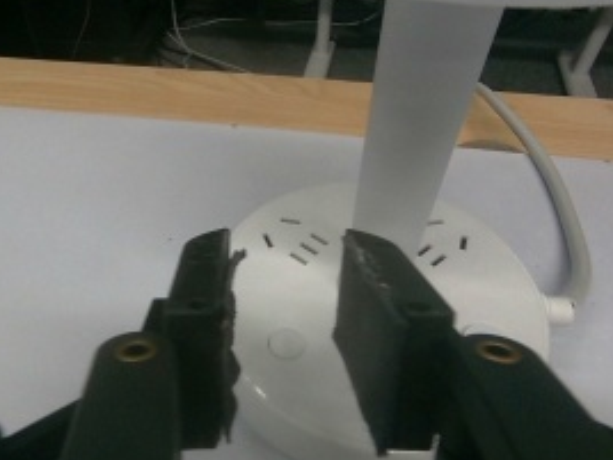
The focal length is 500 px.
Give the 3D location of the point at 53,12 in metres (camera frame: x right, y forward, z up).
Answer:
(-0.688, 1.287, 0.594)

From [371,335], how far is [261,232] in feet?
0.367

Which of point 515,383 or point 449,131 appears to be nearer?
point 515,383

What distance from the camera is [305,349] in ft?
0.527

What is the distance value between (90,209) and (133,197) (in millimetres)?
23

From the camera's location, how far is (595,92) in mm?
1628

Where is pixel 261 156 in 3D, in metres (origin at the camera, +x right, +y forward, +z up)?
(-0.026, 0.277, 0.040)

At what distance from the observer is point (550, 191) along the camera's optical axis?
26.6 centimetres

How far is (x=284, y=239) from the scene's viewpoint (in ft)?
0.632

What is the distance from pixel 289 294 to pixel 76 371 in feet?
0.286

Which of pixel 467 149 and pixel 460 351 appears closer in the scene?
pixel 460 351

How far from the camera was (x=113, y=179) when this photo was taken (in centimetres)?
25.6

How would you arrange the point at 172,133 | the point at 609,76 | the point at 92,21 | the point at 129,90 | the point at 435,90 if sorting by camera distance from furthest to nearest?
the point at 609,76, the point at 92,21, the point at 129,90, the point at 172,133, the point at 435,90

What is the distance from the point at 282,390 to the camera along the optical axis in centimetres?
15.1

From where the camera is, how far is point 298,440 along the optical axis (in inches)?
5.87

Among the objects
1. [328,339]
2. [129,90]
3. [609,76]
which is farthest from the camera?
[609,76]

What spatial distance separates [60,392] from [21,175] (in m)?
0.139

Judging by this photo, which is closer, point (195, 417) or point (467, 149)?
point (195, 417)

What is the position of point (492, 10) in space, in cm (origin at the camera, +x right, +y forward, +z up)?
(3.7, 10.8, 4.4)

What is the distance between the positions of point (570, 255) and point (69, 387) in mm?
215

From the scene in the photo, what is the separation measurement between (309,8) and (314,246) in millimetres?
1860

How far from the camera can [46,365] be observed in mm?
179

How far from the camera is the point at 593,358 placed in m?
0.202
